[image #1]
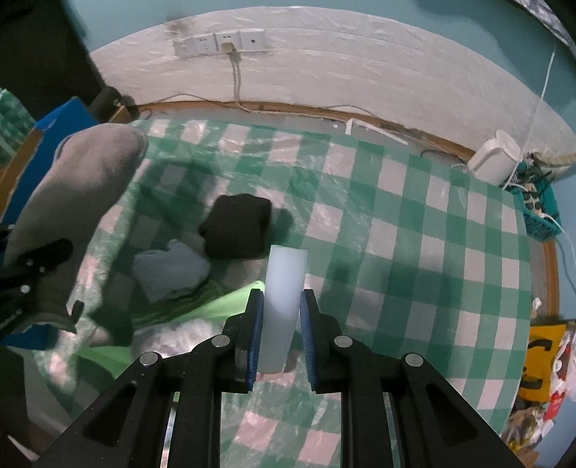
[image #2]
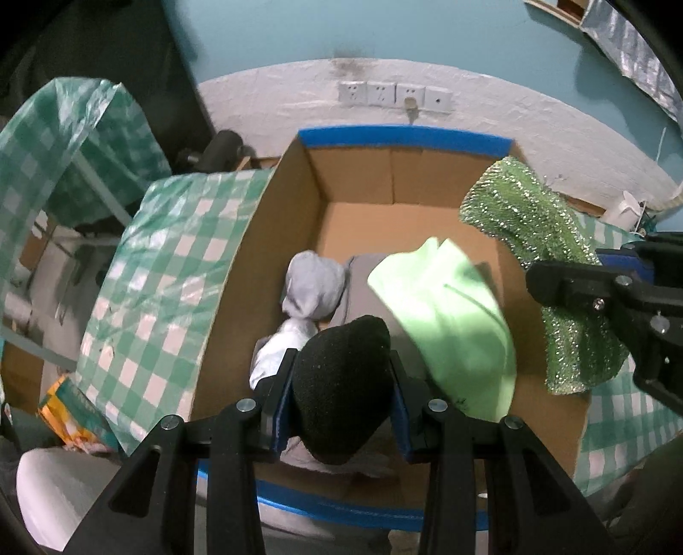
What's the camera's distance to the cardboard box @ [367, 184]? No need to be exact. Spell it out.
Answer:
twenty-nine centimetres
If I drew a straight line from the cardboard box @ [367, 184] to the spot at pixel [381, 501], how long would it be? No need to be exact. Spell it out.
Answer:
thirty centimetres
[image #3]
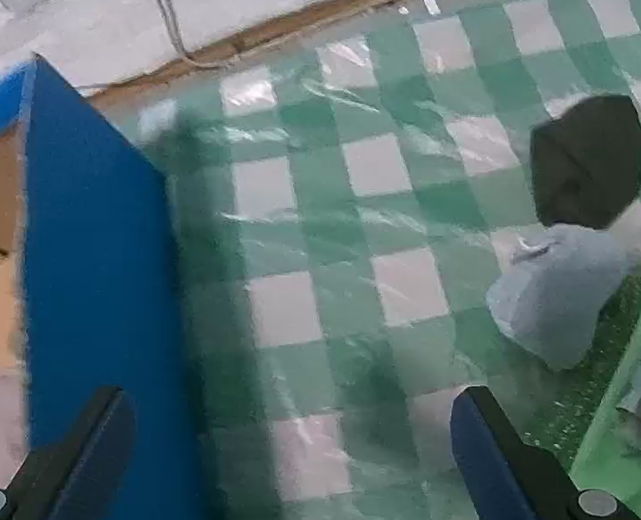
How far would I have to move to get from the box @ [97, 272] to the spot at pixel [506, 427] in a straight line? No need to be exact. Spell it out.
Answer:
fifteen centimetres
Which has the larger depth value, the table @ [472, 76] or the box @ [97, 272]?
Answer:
the table
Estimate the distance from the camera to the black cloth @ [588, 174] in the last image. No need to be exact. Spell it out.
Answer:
twenty-two centimetres
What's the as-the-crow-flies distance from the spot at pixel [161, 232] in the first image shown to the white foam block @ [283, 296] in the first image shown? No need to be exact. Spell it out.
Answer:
seventeen centimetres
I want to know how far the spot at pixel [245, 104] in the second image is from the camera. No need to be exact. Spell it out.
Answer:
sixty-nine centimetres
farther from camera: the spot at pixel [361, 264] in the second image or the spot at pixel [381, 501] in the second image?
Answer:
the spot at pixel [361, 264] in the second image
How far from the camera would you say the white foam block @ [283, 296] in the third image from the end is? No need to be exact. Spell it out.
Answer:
eleven centimetres
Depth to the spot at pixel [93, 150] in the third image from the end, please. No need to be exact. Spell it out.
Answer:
thirteen centimetres
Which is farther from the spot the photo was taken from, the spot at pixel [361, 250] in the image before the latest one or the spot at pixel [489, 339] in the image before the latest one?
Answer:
the spot at pixel [361, 250] in the image before the latest one
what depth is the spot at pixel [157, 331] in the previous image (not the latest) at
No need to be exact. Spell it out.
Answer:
twenty-seven centimetres
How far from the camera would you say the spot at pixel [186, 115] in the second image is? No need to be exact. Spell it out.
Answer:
sixty-three centimetres
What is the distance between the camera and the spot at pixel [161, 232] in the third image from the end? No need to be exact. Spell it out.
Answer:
twenty-two centimetres
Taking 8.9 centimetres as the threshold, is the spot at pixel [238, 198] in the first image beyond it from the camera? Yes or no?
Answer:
yes
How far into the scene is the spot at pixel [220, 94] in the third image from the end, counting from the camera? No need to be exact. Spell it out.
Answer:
seventy-six centimetres
